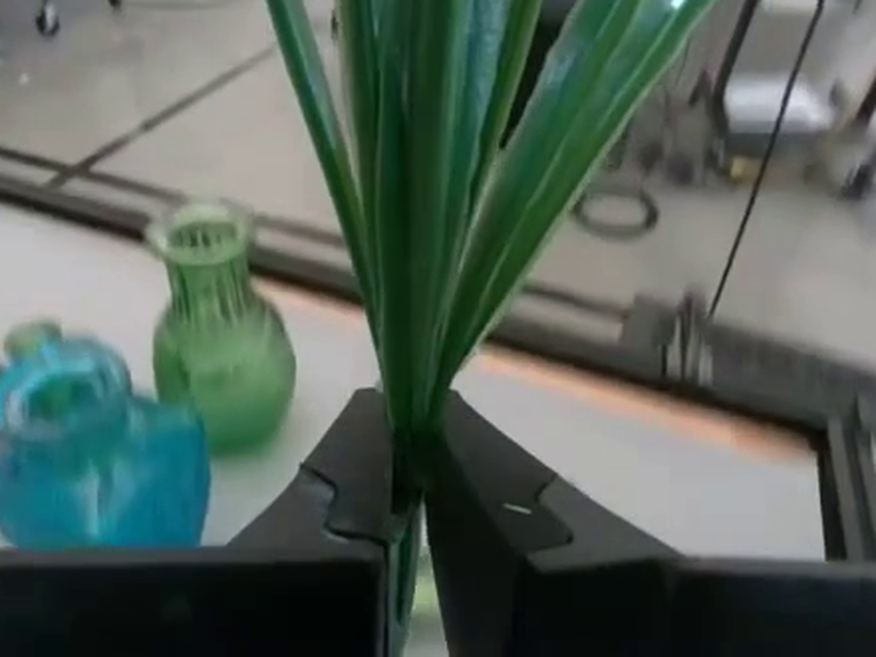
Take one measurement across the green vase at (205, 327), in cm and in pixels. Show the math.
Physical span: about 6.3 cm
Edges: (158, 329), (283, 325)
Span in the image = sqrt((283 - 158)^2 + (329 - 325)^2) = 125 px
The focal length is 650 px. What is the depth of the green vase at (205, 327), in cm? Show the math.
Depth = focal length * physical span / span in the image = 650 * 6.3 / 125 = 32.8 cm
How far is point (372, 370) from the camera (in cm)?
41.4
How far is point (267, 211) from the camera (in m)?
2.27
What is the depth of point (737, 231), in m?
2.22
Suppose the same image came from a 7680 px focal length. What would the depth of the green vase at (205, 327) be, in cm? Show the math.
Depth = focal length * physical span / span in the image = 7680 * 6.3 / 125 = 387.1 cm
